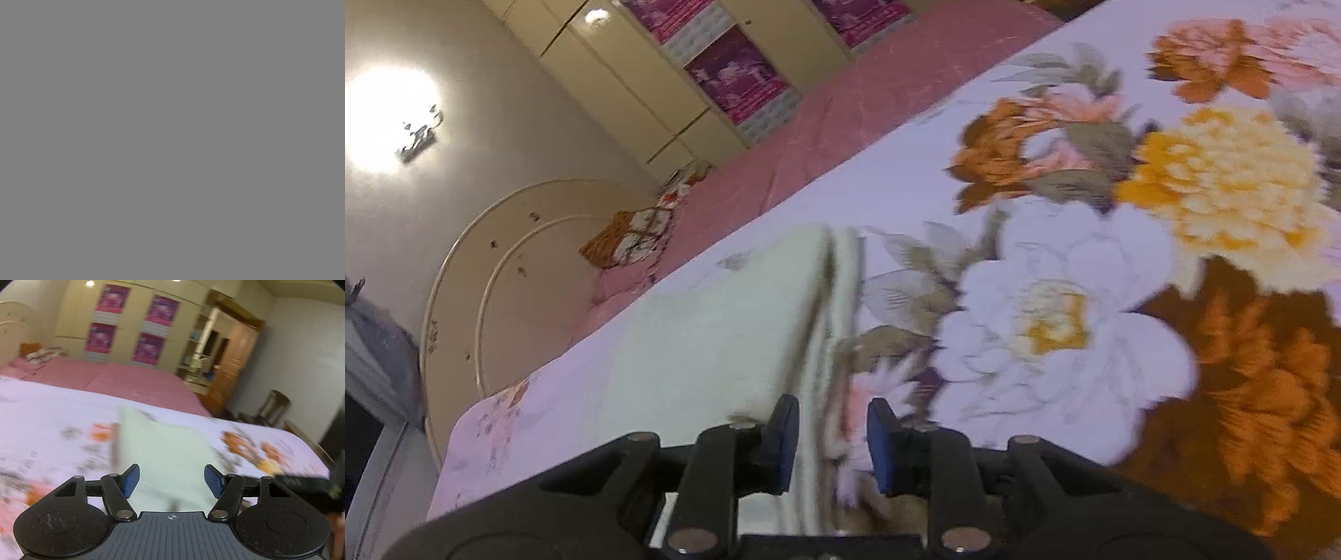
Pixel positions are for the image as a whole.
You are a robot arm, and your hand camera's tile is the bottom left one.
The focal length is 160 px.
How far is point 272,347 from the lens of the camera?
2059 mm

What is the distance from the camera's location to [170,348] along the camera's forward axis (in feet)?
7.007

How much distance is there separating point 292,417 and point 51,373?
2882mm

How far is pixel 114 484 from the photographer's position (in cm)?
8.7

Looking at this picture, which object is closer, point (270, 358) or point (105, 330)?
point (105, 330)

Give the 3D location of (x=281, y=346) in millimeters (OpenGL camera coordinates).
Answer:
(1748, 1312, -1884)

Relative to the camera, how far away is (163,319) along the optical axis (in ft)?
6.071

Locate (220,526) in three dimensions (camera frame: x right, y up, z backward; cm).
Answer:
(1.9, -3.9, -5.3)

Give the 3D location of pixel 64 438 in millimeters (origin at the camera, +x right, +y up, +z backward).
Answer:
(-223, -21, -279)

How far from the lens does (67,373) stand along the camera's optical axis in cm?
126.7

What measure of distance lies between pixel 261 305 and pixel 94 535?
128.51 inches

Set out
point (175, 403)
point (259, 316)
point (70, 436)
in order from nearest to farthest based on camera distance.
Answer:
point (70, 436), point (175, 403), point (259, 316)

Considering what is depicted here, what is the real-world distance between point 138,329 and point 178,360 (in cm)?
76.7

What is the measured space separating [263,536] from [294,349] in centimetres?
269.9

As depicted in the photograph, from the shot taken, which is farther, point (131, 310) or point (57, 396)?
point (131, 310)

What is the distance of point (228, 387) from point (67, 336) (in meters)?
2.823

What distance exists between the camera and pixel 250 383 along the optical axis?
254.2 centimetres

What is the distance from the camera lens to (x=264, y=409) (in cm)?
223.0

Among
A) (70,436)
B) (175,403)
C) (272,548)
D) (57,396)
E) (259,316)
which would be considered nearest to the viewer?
(272,548)

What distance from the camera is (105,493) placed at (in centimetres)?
7.6

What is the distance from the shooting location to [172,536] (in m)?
0.049

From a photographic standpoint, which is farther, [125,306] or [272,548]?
[125,306]

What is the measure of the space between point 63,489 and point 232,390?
116.77 inches
